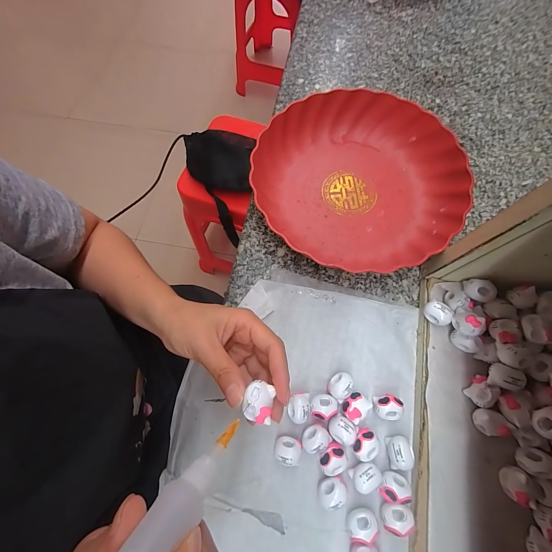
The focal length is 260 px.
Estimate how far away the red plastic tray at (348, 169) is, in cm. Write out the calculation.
Opposite edges: (250, 182), (474, 182)
Actual size ≈ 27.6 cm
Apparent size = 474 - 250 = 224 px
Distance = focal length · actual size / apparent size = 260 · 27.6 / 224 = 32.0 cm
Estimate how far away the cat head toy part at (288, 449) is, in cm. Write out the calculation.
Opposite edges: (287, 436), (288, 466)
Actual size ≈ 2.8 cm
Apparent size = √((288 - 287)² + (466 - 436)²) = 30 px
Distance = focal length · actual size / apparent size = 260 · 2.8 / 30 = 24.3 cm
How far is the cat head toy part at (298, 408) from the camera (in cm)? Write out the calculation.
Opposite edges: (298, 393), (298, 424)
Actual size ≈ 3.0 cm
Apparent size = 424 - 393 = 31 px
Distance = focal length · actual size / apparent size = 260 · 3.0 / 31 = 25.2 cm
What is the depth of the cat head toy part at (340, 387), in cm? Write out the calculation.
Opposite edges: (350, 375), (331, 395)
Actual size ≈ 2.7 cm
Apparent size = √((350 - 331)² + (395 - 375)²) = 28 px
Distance = focal length · actual size / apparent size = 260 · 2.7 / 28 = 25.1 cm
